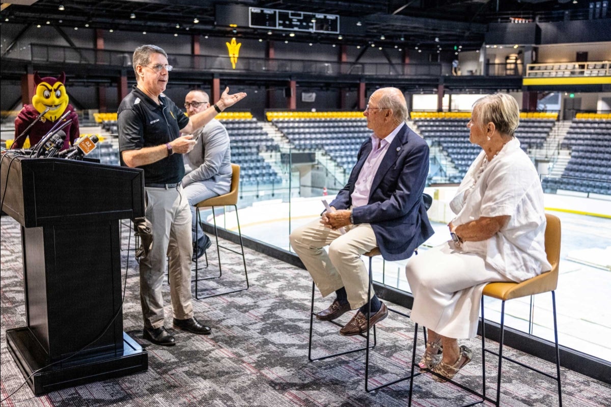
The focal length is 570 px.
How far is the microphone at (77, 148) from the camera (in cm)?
244.1
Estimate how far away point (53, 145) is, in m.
2.512
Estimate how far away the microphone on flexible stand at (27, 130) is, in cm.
276.4
